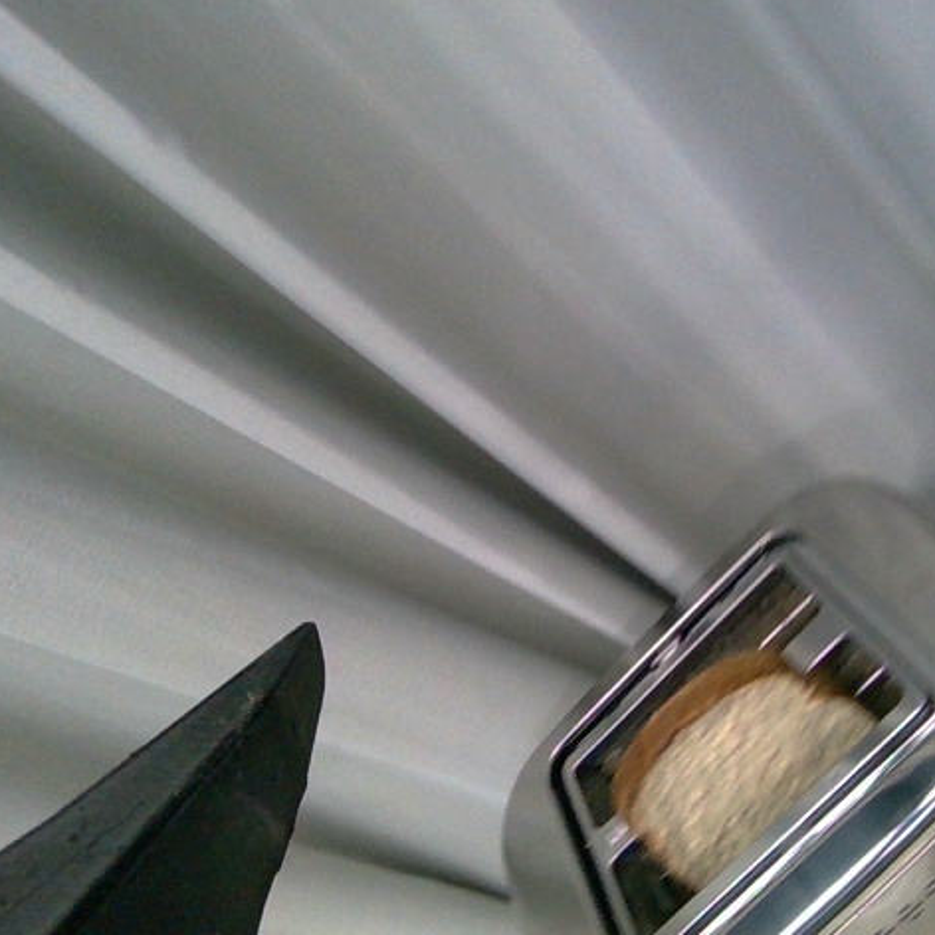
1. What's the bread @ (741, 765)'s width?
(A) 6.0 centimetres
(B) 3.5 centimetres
(A)
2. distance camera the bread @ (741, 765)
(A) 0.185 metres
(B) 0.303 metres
(B)
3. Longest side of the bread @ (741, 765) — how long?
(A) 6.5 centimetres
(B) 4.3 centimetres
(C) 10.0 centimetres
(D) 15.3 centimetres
(C)
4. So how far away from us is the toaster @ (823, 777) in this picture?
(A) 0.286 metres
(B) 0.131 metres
(A)
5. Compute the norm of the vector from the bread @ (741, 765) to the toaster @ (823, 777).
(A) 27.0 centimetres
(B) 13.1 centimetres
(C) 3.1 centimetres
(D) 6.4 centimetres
(C)
